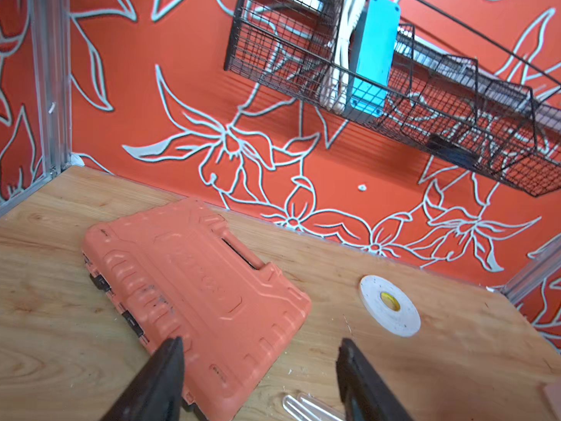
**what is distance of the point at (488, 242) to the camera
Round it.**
73 centimetres.

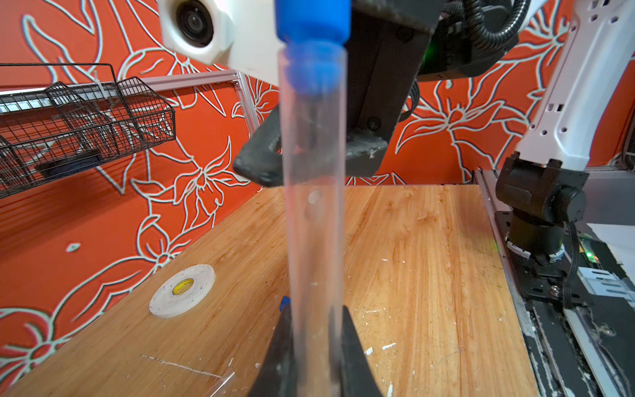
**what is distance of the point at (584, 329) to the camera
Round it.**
26 centimetres.

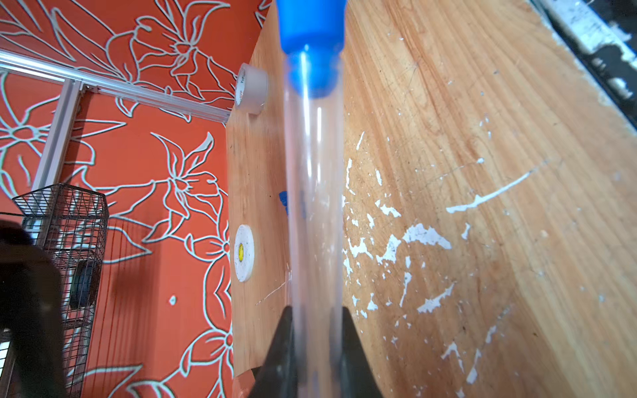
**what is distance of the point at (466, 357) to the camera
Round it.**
15 centimetres.

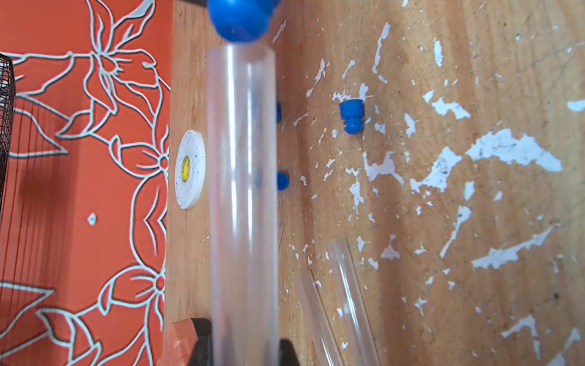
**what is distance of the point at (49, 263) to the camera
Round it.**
54 centimetres.

